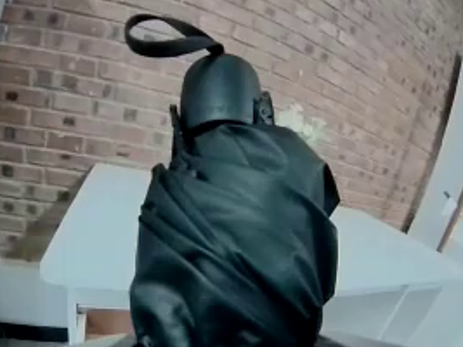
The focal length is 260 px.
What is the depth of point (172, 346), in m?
0.067
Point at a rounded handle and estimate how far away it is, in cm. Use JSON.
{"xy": [222, 94], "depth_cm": 9.9}
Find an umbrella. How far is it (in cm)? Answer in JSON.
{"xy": [233, 257], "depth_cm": 6.8}
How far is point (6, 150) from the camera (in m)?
0.648
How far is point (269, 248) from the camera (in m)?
0.069
